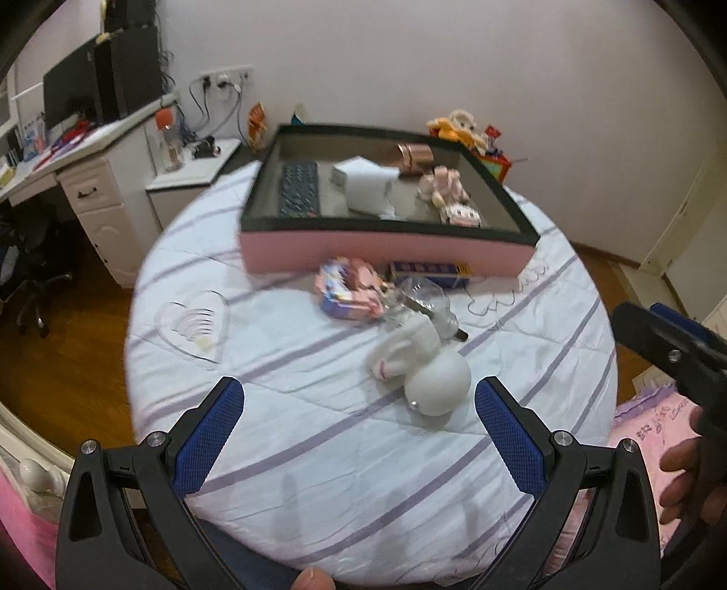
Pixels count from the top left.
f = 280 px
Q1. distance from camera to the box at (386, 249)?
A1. That's 0.232 meters.

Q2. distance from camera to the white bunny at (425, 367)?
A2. That's 0.165 meters.

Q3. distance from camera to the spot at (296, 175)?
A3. That's 0.306 meters.

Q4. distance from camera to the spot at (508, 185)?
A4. That's 1.288 meters.

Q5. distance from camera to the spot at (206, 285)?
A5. That's 0.219 meters.

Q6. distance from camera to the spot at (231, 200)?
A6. That's 0.299 meters.

